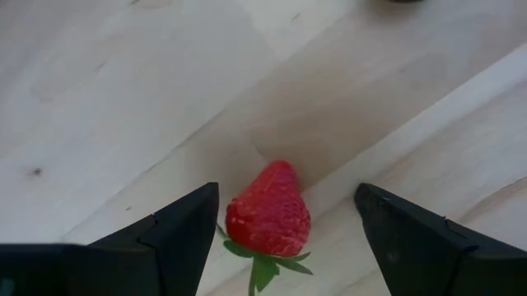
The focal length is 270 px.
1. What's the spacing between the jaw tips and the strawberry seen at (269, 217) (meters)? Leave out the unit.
0.020
